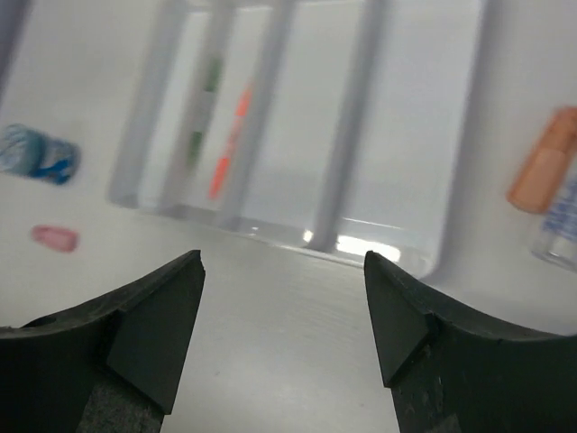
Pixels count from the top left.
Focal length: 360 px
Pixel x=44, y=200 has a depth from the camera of 50.6 centimeters.
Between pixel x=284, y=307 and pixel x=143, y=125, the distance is 27.9 centimeters.
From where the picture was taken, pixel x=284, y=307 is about 33.5 centimeters away.
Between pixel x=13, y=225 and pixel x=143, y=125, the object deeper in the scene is pixel x=13, y=225.
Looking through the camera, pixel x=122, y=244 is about 43.2 centimeters away.
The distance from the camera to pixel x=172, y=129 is 42.7 centimeters.
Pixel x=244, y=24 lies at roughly 40.8 centimeters from the camera.
